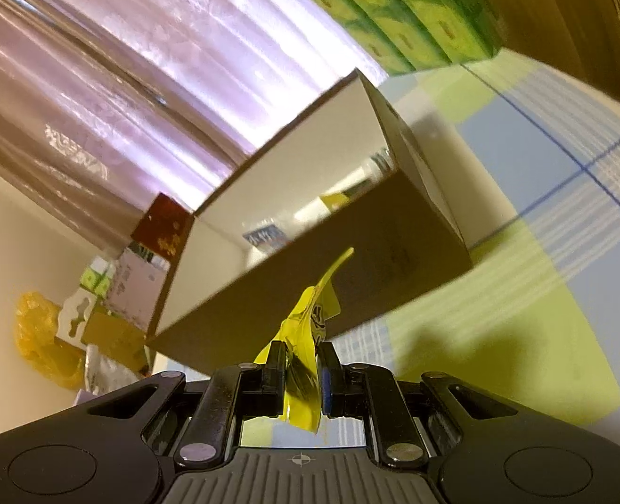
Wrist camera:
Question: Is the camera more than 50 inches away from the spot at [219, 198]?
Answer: no

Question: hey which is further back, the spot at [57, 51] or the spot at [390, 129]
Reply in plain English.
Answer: Depth comparison of the spot at [57, 51] and the spot at [390, 129]: the farther is the spot at [57, 51].

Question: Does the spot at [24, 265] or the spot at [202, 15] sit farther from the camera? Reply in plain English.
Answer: When the spot at [24, 265] and the spot at [202, 15] are compared by camera distance, the farther is the spot at [24, 265].

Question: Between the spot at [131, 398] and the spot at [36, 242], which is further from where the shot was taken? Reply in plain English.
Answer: In terms of distance to the camera, between the spot at [36, 242] and the spot at [131, 398] the larger belongs to the spot at [36, 242].

